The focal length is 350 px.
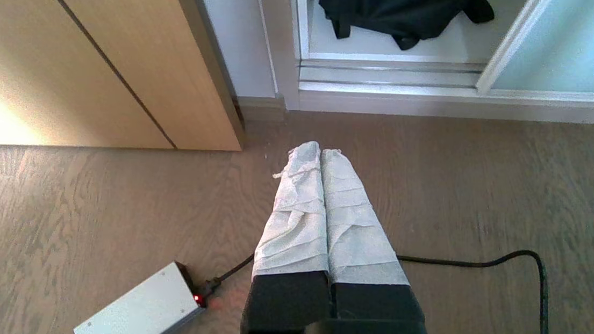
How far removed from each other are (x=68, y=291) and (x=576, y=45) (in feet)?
3.59

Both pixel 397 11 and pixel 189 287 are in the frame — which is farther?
pixel 397 11

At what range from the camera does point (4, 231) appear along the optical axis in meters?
0.76

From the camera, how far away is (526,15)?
0.60 metres

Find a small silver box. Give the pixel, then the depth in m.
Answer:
(141, 311), 0.621 m

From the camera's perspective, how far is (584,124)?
0.82 metres

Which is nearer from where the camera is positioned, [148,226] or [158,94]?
[158,94]

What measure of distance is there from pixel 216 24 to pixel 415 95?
45.7 cm

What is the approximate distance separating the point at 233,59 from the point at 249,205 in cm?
30.9

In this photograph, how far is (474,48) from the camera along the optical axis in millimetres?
825

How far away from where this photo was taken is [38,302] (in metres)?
0.69

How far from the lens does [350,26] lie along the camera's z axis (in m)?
0.82

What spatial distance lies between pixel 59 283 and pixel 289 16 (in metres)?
0.71

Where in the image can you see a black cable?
(477, 263)

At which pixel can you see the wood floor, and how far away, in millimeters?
[74, 198], 784 millimeters

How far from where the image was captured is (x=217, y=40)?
0.64 m

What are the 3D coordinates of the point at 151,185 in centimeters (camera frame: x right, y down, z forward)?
(-33.6, 4.3, 79.2)

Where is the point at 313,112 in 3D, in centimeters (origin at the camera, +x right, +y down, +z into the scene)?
(3.9, -13.5, 86.6)

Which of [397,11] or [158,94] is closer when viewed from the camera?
[158,94]

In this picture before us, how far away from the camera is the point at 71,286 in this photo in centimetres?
70.0

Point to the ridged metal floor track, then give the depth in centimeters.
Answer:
[391,74], 81.9 centimeters
